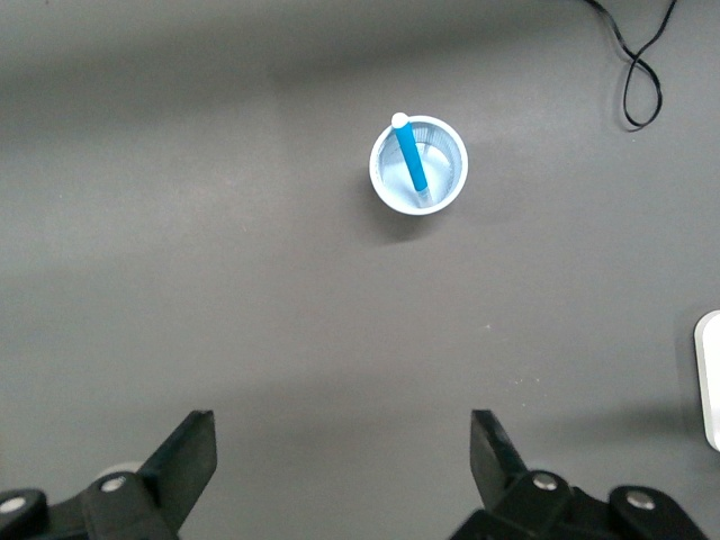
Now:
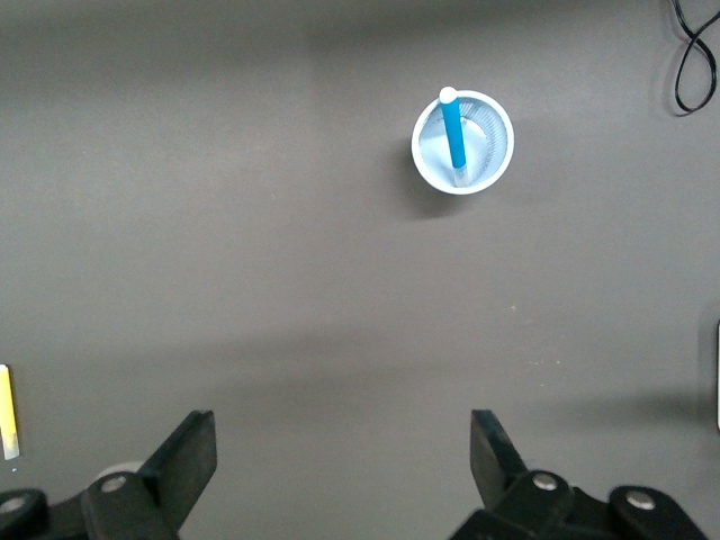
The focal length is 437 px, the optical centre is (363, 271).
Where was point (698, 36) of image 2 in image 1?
[639, 57]
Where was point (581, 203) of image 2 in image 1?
[545, 219]
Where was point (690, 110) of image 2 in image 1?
[640, 125]
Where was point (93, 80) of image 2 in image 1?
[70, 127]
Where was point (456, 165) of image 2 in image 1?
[418, 188]
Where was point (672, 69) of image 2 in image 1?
[618, 88]
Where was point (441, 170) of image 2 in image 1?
[405, 194]
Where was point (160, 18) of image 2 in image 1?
[132, 67]
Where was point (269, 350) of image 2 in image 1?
[247, 382]
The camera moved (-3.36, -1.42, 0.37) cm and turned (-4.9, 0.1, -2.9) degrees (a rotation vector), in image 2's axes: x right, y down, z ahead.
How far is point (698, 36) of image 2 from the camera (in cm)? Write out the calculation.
Match in image 1: (639, 57)
Lens distortion: small
Without the rotation = (639, 57) rotated by (4.9, -0.1, 2.9) degrees = (663, 24)
Shift in x = 663 − 698 = -35 px
Pixels from centre = 663 − 363 = 300 px
Depth = (focal length × move right − pixels from centre × move ahead) / shift = (437 × (-3.36) − 300 × 0.37) / (-35) = (-1468.32 − 111) / (-35) = -1579.32 / (-35) = 45.1 cm
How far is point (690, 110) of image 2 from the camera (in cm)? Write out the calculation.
Match in image 1: (640, 125)
Lens distortion: small
Without the rotation = (640, 125) rotated by (4.9, -0.1, 2.9) degrees = (656, 97)
Shift in x = 656 − 690 = -34 px
Pixels from centre = 656 − 363 = 293 px
Depth = (focal length × move right − pixels from centre × move ahead) / shift = (437 × (-3.36) − 293 × 0.37) / (-34) = (-1468.32 − 108.41) / (-34) = -1576.73 / (-34) = 46.4 cm
